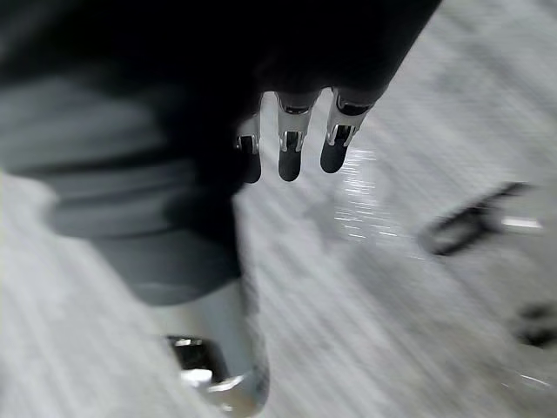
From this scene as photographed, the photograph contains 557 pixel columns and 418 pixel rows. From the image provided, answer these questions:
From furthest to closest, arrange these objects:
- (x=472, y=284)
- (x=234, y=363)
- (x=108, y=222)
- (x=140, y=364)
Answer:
1. (x=140, y=364)
2. (x=472, y=284)
3. (x=234, y=363)
4. (x=108, y=222)

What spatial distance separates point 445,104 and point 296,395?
74.7 cm

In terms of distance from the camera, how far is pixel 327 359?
0.60 m

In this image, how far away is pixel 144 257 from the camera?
92 millimetres

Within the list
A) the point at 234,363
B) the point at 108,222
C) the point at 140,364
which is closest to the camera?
the point at 108,222

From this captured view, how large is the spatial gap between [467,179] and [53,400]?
1.63m

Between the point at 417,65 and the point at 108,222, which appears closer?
the point at 108,222

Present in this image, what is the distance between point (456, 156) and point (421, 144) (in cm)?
7.5

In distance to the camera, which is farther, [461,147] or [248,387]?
[461,147]

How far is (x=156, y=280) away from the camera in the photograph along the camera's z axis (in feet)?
0.27

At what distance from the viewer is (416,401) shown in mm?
555

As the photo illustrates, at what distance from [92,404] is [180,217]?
1.27m

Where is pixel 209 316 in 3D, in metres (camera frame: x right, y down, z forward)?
(-0.020, 0.033, 0.089)

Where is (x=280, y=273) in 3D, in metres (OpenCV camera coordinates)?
(0.027, 0.138, 0.653)

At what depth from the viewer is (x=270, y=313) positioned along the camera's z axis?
653 millimetres

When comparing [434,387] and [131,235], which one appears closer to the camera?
[131,235]

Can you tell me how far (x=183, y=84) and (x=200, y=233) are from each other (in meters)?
0.07

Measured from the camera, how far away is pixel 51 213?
0.320ft

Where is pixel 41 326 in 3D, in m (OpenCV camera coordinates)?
(-0.902, 0.428, 1.031)

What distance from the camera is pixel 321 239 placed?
63.3 centimetres

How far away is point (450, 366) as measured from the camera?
54.3 cm

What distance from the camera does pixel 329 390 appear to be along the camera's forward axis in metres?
0.59

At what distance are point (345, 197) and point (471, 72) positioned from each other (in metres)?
0.38
